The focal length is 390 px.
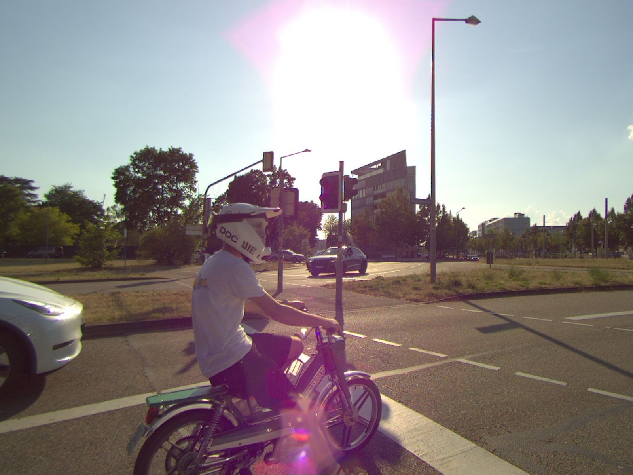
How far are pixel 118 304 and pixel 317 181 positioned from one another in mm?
5216

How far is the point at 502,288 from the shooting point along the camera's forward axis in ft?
38.9

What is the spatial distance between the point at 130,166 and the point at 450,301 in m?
69.9

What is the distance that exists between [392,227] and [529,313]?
61.7 meters

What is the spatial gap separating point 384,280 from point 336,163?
5.20 m

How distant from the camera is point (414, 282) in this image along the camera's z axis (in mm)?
12624

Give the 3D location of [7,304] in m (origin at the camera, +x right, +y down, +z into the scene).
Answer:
(-2.79, 0.58, 3.53)

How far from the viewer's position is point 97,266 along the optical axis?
25.7 m

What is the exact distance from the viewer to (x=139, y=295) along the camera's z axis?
9.66 metres

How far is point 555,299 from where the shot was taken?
1046 centimetres

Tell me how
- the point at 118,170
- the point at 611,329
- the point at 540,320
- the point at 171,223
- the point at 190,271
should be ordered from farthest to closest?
the point at 118,170, the point at 171,223, the point at 540,320, the point at 611,329, the point at 190,271

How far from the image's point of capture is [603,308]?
350 inches

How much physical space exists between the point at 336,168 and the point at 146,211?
72.3m

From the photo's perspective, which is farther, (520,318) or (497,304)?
(497,304)

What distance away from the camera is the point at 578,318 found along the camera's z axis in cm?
775

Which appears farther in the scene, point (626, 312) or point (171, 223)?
point (171, 223)

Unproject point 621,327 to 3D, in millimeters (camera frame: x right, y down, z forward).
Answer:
(5442, 1551, 6881)

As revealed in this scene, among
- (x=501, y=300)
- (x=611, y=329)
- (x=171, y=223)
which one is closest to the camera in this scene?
(x=611, y=329)

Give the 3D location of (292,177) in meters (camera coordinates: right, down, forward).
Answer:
(-4.14, -10.16, 68.79)

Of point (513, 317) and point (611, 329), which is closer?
point (611, 329)

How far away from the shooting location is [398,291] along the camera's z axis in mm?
11280

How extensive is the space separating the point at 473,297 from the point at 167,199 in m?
73.6

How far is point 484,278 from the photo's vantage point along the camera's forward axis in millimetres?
13529
